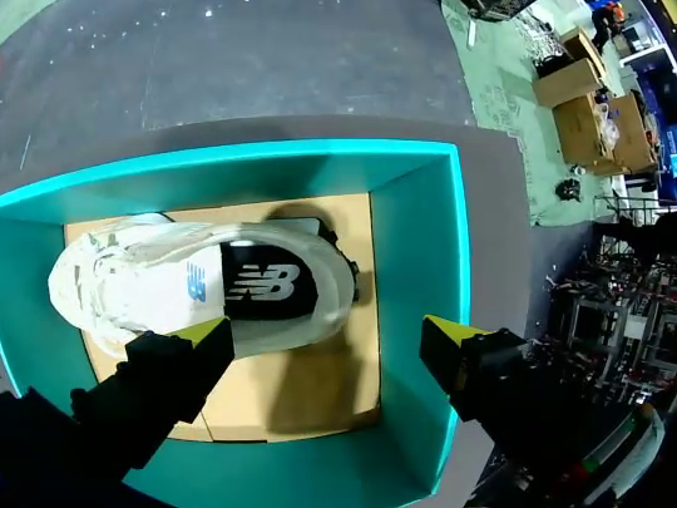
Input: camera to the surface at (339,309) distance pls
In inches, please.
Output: Approximately 5.4 inches.
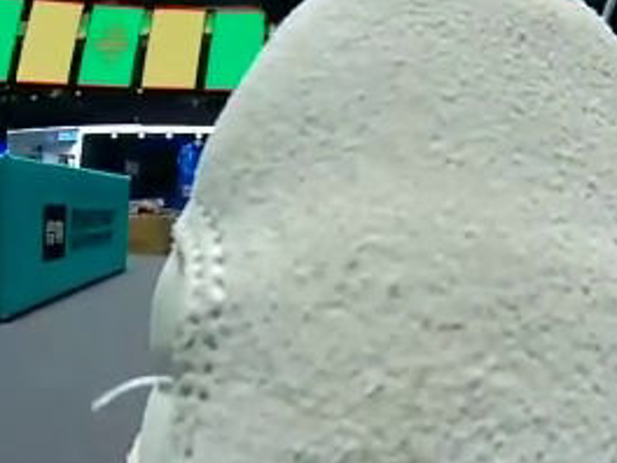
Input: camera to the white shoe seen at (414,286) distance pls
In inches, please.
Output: Approximately 1.8 inches.
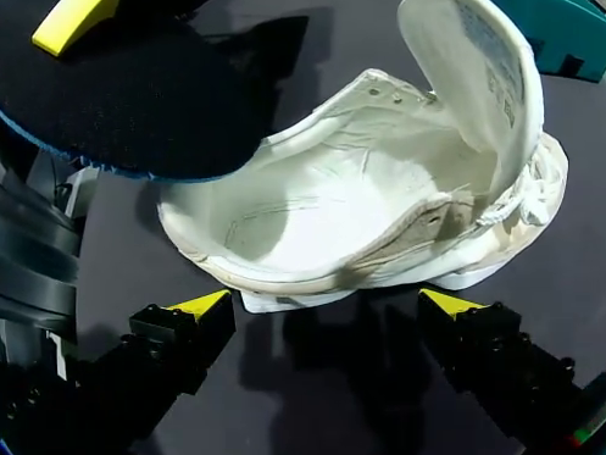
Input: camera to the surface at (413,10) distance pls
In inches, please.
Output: Approximately 2.4 inches.
